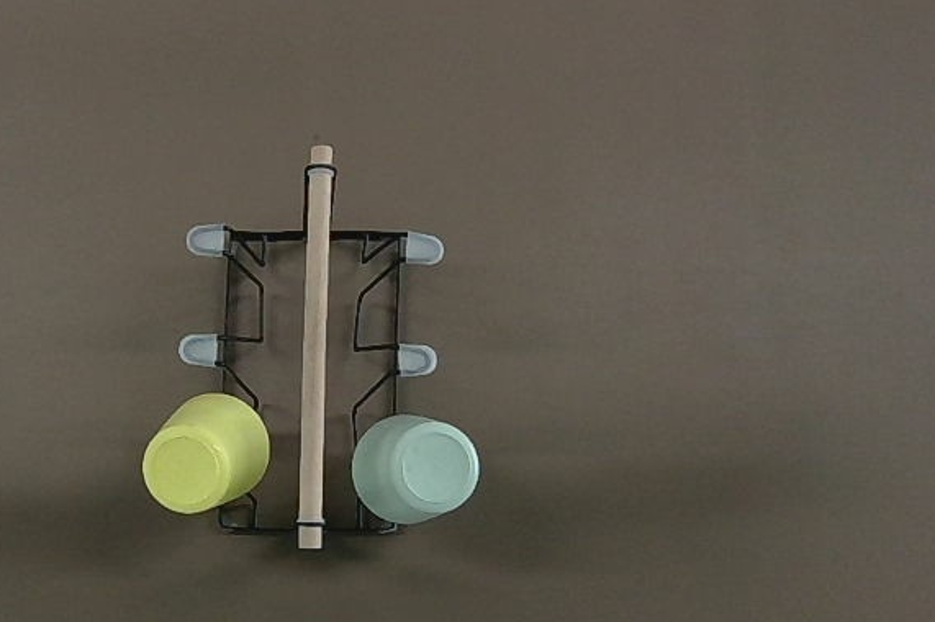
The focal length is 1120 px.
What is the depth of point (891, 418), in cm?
84.9
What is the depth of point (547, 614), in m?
0.84
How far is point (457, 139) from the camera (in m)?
0.88
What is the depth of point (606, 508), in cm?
84.5
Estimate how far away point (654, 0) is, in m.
0.89
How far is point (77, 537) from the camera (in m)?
0.85
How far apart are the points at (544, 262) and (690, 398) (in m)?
0.15
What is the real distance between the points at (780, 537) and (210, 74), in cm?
56.4
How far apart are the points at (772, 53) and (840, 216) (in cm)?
14.0
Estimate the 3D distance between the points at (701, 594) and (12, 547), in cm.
51.9
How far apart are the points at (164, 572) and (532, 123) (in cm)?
44.9
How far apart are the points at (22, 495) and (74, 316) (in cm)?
14.2
